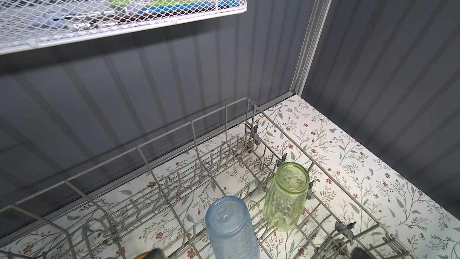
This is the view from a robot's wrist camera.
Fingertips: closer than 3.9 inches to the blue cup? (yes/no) no
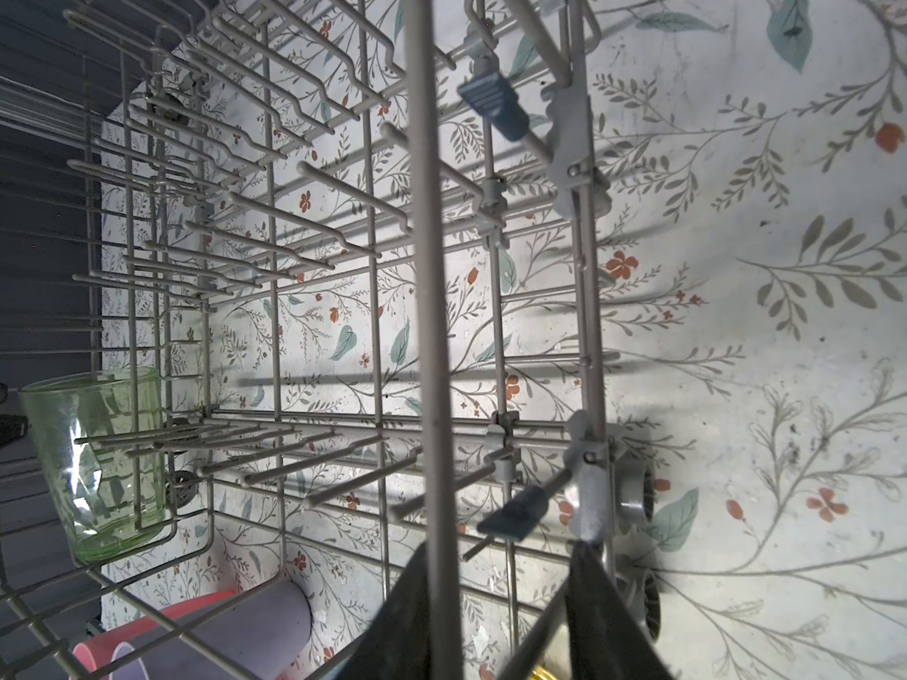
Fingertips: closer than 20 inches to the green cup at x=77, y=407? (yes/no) yes
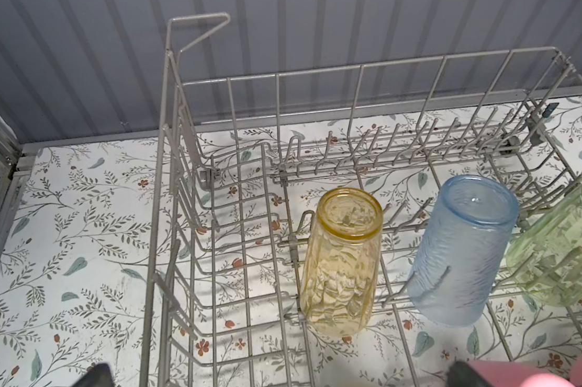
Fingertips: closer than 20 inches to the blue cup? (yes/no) yes
